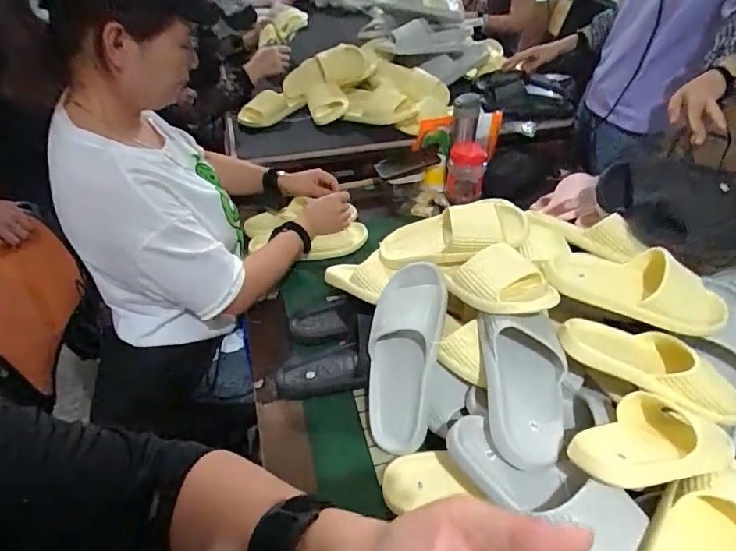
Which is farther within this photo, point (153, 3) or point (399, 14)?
point (399, 14)

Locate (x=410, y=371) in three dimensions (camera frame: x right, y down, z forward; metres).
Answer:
(0.060, 0.133, 0.667)

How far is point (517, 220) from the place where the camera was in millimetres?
717

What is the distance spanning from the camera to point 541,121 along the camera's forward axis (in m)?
1.25

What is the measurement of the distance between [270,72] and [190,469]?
1272 millimetres

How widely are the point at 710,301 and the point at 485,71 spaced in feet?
3.25

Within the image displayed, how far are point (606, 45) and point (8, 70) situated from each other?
127.1cm

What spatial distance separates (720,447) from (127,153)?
860 mm

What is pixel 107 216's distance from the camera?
0.73m

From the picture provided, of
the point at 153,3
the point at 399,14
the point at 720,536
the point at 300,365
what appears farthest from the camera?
the point at 399,14

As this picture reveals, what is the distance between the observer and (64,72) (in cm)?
73.3

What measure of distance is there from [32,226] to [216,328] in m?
0.45

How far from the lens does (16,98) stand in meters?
0.79

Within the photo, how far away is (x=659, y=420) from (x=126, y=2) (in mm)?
885

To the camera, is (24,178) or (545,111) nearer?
(24,178)

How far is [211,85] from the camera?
1.24 meters

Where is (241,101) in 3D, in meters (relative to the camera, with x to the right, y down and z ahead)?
(-0.328, -0.452, 1.260)

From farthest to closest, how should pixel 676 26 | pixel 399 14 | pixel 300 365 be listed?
1. pixel 399 14
2. pixel 676 26
3. pixel 300 365

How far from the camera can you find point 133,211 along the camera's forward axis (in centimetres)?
71.5

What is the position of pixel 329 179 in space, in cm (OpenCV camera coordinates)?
(-8.3, -21.0, 106.0)

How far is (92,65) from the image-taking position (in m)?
0.71

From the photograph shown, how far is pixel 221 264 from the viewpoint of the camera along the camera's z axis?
79.0 cm

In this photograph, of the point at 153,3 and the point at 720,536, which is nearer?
the point at 720,536
